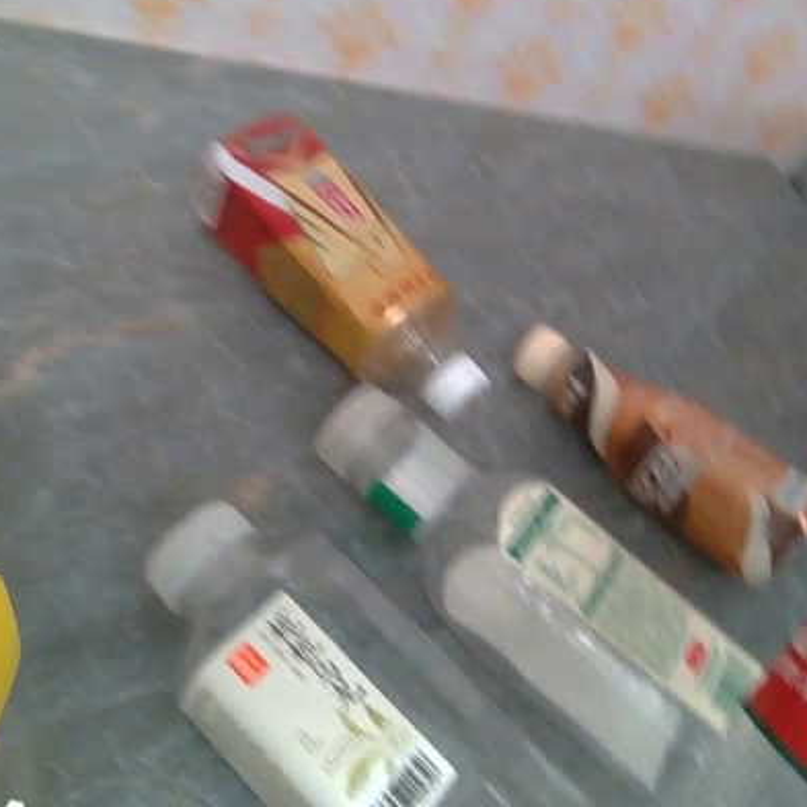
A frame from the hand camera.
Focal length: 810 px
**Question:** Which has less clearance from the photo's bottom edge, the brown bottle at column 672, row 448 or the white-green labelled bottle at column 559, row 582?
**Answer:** The white-green labelled bottle.

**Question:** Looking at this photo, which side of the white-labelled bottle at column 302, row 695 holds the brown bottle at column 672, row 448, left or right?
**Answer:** Right.

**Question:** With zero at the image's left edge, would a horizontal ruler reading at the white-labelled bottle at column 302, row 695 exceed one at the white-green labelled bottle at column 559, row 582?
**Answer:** No.

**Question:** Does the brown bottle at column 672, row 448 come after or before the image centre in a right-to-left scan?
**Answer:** Before.

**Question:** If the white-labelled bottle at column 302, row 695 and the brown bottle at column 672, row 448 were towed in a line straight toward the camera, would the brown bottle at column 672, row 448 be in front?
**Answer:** No.

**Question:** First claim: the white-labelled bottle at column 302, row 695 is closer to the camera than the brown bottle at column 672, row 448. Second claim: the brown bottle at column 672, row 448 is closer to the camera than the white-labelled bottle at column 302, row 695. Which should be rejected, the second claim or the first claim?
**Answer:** The second claim.

